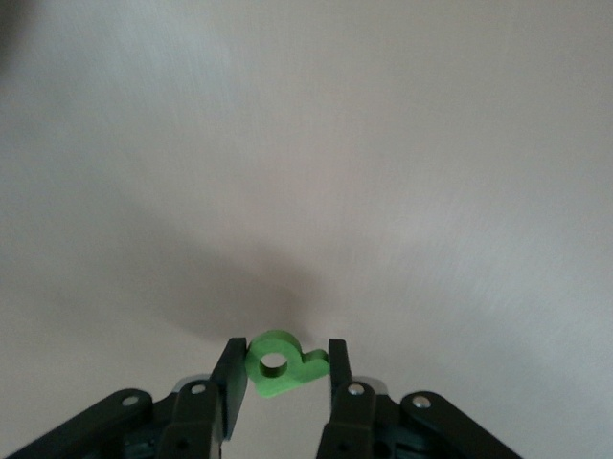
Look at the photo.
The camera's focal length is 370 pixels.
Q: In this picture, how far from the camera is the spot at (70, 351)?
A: about 18.3 cm
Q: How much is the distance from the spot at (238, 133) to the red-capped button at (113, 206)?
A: no red-capped button in view
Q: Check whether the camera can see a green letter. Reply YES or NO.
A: YES
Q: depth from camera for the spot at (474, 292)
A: about 18.5 cm
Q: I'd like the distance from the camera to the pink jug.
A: no pink jug in view
